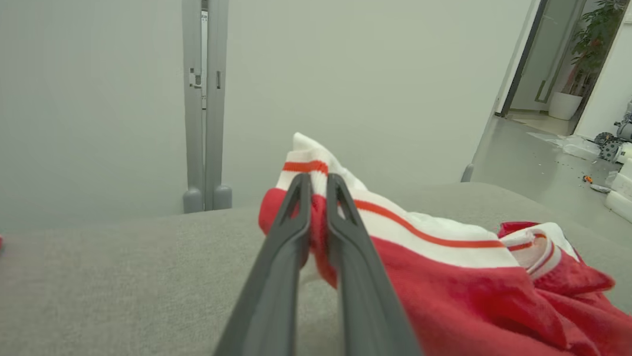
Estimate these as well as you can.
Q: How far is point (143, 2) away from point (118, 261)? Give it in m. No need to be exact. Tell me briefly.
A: Straight-line distance, point (143, 2) to point (118, 261): 0.45 meters.
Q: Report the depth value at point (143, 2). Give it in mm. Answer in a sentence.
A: Seen from the camera, point (143, 2) lies at a depth of 469 millimeters.
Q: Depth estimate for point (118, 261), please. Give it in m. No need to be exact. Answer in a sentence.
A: Relative to the camera, point (118, 261) sits at a depth of 0.27 meters.
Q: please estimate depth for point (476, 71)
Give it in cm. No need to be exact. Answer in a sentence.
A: The camera sees point (476, 71) at a depth of 92 centimeters.
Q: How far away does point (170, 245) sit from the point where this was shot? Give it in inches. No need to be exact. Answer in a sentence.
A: Relative to the camera, point (170, 245) sits at a depth of 12 inches.
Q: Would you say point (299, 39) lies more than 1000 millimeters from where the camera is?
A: No.
